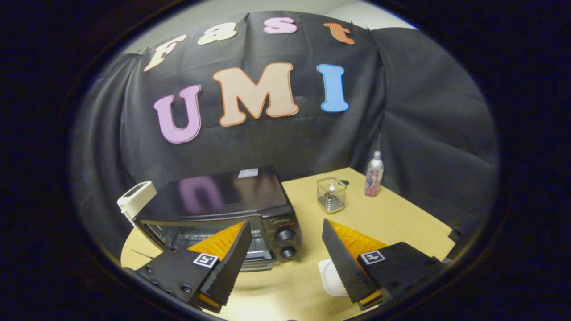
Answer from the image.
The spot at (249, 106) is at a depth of 57 centimeters.
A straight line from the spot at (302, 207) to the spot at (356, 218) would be 18 centimeters long.
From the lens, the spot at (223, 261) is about 7 centimeters away.
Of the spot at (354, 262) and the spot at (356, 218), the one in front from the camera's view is the spot at (354, 262).
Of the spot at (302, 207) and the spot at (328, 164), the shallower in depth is the spot at (302, 207).
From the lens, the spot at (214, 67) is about 45 centimeters away.
